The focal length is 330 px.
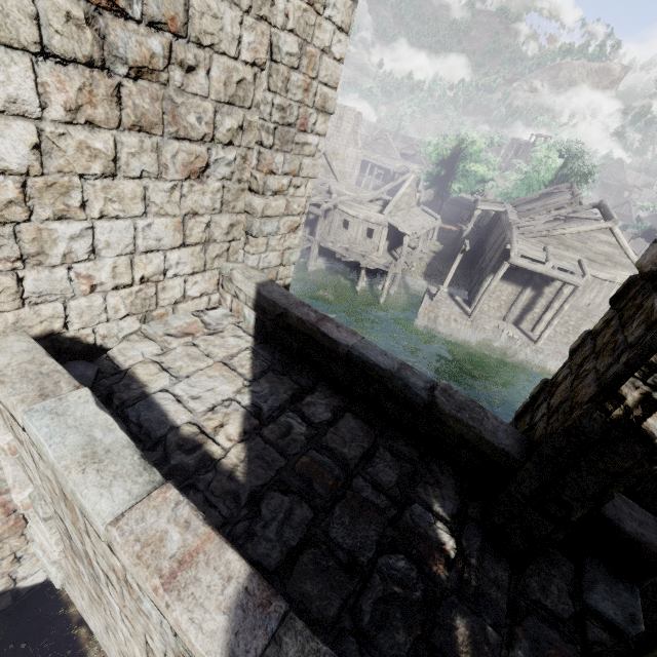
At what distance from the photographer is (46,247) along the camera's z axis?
11.5 ft

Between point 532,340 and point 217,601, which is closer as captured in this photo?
point 217,601

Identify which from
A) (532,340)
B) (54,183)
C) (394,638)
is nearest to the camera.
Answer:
(394,638)

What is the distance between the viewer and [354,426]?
14.5 ft

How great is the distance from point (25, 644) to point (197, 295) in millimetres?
6404

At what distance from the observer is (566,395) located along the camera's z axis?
3.71 metres

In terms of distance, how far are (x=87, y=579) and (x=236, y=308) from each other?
12.9 feet

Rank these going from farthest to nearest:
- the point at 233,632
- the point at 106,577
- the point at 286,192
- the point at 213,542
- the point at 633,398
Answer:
the point at 286,192, the point at 106,577, the point at 633,398, the point at 213,542, the point at 233,632

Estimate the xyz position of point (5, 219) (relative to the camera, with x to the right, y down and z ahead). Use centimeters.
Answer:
(-307, -104, 312)

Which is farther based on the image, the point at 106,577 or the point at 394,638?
the point at 106,577

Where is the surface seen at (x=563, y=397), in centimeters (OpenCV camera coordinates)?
(268, 79, 376)

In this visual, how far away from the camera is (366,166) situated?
54.0 metres

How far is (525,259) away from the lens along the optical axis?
21.0 m

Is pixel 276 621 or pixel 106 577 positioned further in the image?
pixel 106 577

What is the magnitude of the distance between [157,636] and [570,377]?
4744 mm

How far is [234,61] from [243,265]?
9.20 feet

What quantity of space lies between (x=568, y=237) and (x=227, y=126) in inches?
958

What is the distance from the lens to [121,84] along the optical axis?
327 centimetres

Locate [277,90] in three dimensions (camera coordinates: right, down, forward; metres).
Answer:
(-0.67, -3.16, 4.36)

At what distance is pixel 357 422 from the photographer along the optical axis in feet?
14.7

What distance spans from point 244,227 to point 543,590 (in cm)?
600

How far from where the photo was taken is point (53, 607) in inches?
231

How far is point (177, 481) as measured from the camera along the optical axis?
3.22 meters
